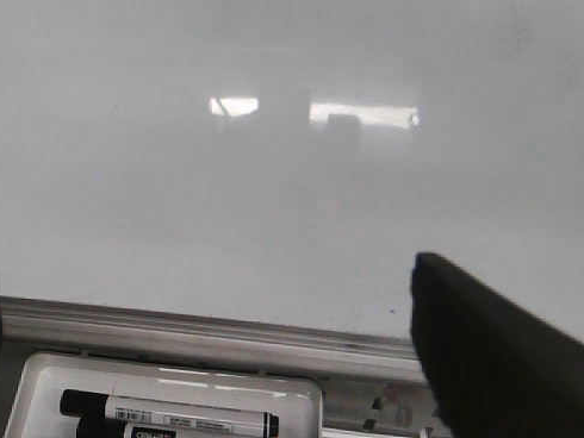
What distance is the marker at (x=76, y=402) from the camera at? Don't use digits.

thirty-nine centimetres

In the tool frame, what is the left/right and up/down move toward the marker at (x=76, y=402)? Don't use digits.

left: eight centimetres and down: twenty-three centimetres

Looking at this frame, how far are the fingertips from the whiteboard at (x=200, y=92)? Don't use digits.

fourteen centimetres

